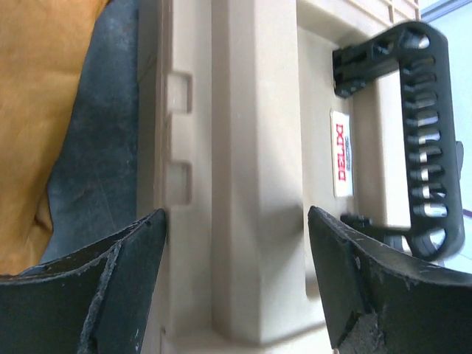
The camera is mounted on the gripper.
Prompt: how much further forward from the jaw tips to the orange bag at x=45, y=33
Options: 27 mm | 52 mm
Response: 52 mm

Prompt: how much left or right till im lined up with the orange bag at x=45, y=33
Options: right by 86 mm | left by 86 mm
Response: left by 86 mm

